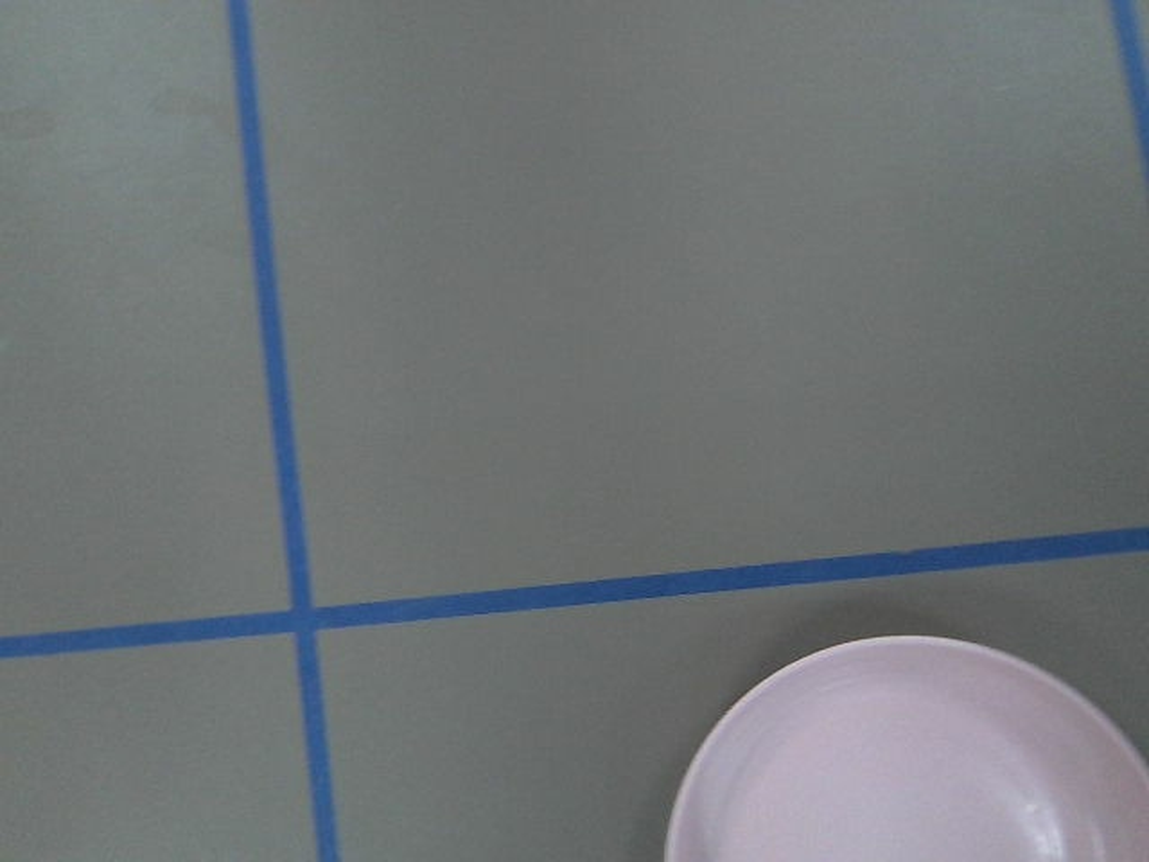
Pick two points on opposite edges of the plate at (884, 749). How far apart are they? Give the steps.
Real size: about 16.9 cm
Edge pixels: (701, 748), (1131, 748)
Size in the image = 1131 - 701 = 430 px
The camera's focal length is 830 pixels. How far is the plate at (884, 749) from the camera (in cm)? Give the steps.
Distance from the camera = focal length * real size / size in the image = 830 * 16.9 / 430 = 32.6 cm
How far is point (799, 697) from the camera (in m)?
0.350
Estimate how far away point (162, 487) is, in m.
0.389
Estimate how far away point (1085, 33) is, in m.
0.367
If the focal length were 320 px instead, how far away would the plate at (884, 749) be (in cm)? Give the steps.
Distance from the camera = focal length * real size / size in the image = 320 * 16.9 / 430 = 12.6 cm
